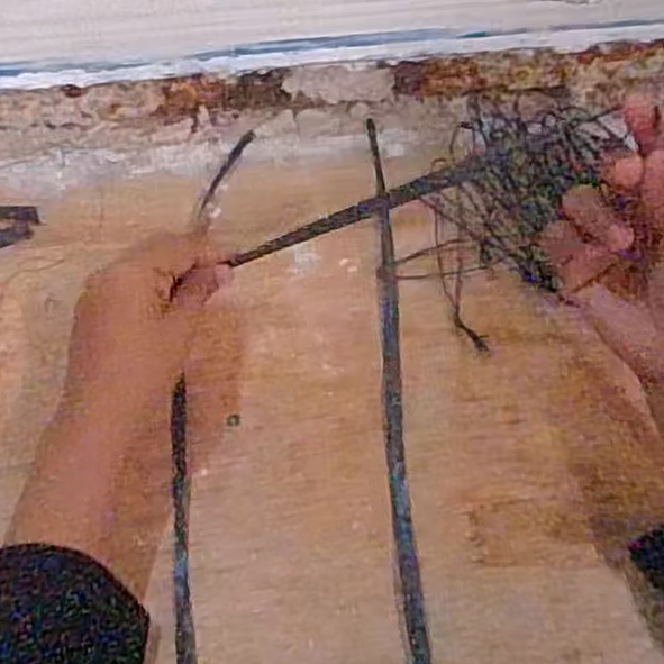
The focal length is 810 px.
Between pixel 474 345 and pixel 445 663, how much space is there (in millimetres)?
170

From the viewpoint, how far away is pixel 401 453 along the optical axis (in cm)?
45.2

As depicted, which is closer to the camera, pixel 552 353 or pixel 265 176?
pixel 552 353

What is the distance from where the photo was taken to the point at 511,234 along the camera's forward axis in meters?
0.514

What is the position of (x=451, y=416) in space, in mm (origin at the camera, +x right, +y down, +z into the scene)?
(66, 46, 465)

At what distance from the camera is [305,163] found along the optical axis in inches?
21.53

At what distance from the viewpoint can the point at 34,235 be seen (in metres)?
0.516

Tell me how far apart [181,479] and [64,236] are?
185 millimetres

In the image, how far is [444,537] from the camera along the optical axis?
43.3 cm

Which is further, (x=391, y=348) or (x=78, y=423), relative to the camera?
(x=391, y=348)

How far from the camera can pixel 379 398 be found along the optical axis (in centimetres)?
46.7

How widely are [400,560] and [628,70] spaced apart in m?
0.371

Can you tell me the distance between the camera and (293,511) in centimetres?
43.9

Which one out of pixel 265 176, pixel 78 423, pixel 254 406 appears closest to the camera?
pixel 78 423

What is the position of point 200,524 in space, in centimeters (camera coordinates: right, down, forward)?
(-6.9, 9.9, 43.3)

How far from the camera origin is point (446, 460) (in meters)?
0.453

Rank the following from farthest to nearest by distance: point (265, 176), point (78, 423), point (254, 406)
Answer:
point (265, 176)
point (254, 406)
point (78, 423)

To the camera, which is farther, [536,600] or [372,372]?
[372,372]

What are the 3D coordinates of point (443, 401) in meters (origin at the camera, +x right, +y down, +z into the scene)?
(0.062, 0.038, 0.469)

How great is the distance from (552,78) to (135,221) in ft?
0.992

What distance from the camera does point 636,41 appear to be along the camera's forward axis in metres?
0.525

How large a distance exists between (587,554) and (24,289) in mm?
355

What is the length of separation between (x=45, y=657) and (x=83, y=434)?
0.330 feet
